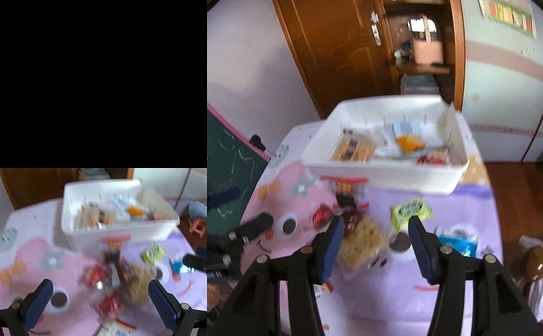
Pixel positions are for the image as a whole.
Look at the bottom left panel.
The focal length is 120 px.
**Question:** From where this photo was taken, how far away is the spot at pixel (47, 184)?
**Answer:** Approximately 45.4 inches

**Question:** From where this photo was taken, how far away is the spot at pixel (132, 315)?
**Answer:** Approximately 9.0 inches

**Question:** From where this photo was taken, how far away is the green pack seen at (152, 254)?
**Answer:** Approximately 11.6 inches

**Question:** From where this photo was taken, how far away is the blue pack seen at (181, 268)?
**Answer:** Approximately 10.7 inches

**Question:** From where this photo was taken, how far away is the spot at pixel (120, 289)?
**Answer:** Approximately 9.0 inches

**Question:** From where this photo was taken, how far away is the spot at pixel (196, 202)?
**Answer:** Approximately 46.0 inches

